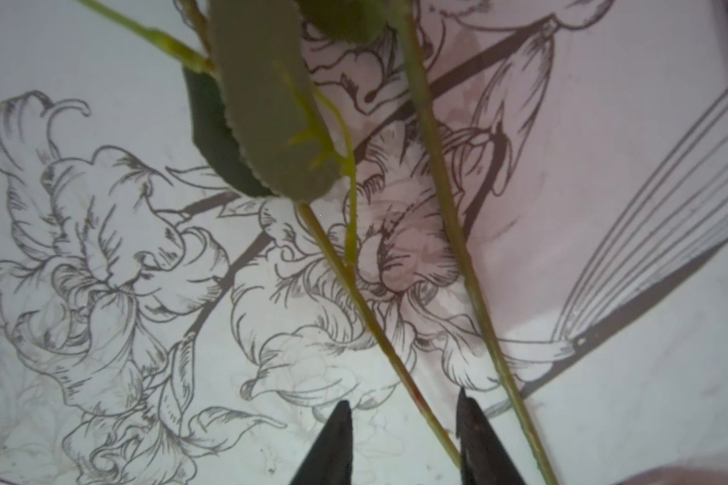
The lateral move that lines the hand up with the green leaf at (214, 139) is 0.054 m to the left.
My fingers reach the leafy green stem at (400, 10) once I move 0.001 m to the right, 0.098 m up and 0.038 m forward.
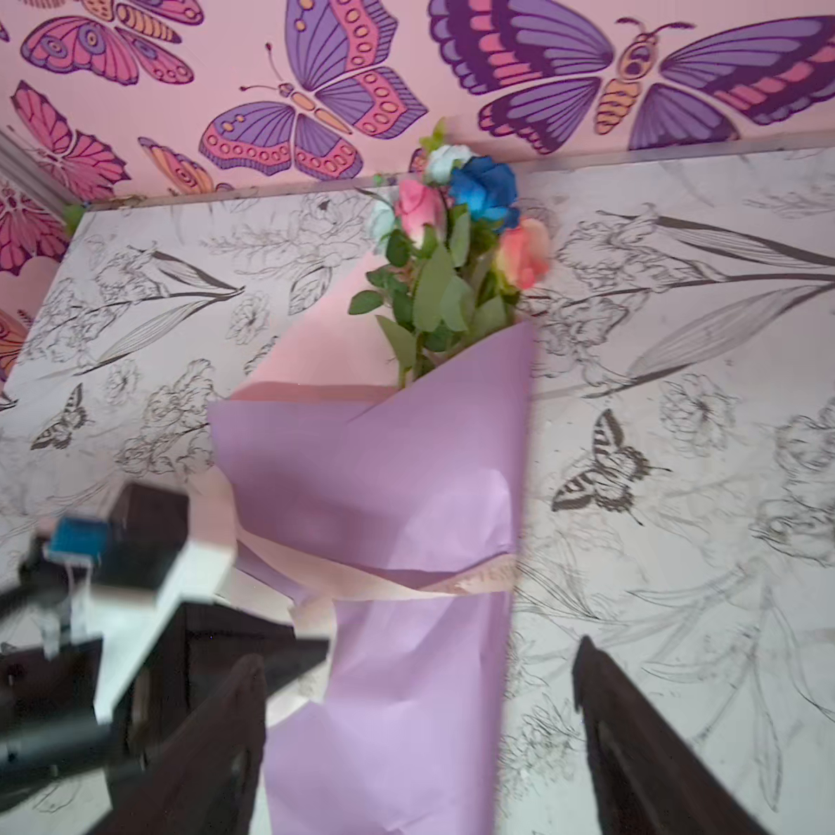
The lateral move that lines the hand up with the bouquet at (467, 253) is 0.044 m to the right.
